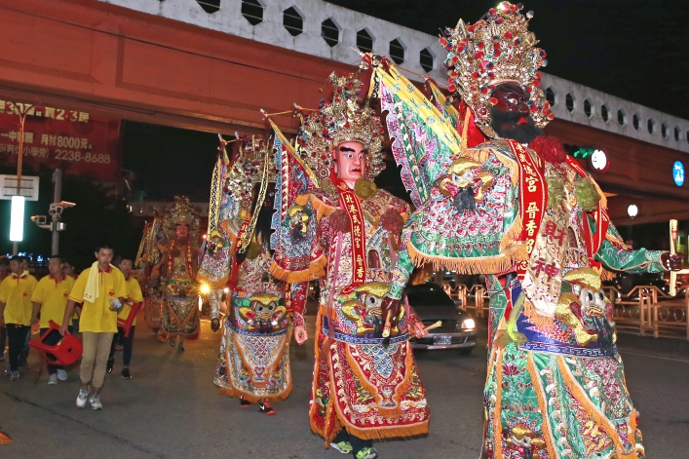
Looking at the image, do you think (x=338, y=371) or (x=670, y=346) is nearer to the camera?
(x=338, y=371)

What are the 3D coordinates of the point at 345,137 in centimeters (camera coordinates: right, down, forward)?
(1, -80, 636)

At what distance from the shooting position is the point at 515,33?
413cm

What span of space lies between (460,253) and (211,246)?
5685mm

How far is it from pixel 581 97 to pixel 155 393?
1454 centimetres

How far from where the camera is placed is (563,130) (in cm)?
1887

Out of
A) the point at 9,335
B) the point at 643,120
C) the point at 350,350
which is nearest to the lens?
the point at 350,350

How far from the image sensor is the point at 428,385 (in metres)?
9.72

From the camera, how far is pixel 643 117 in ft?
71.6

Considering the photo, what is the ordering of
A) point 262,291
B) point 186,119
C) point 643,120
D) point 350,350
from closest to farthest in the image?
point 350,350, point 262,291, point 186,119, point 643,120

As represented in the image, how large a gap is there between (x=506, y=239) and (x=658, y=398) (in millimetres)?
6107

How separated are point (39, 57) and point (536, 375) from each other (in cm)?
1006

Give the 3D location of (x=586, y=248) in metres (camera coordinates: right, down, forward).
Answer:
(1.35, 0.10, 3.93)

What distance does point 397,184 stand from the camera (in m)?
20.8

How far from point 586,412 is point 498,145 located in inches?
58.7

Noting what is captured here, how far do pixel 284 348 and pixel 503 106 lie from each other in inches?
183

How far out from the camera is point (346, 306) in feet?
19.1

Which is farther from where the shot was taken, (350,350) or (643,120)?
(643,120)

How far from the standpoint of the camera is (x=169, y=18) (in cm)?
1212

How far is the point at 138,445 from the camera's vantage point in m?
6.40

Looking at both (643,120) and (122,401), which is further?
(643,120)

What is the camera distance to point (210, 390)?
954cm

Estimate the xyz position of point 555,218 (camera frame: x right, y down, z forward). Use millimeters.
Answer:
(1138, -58, 3806)
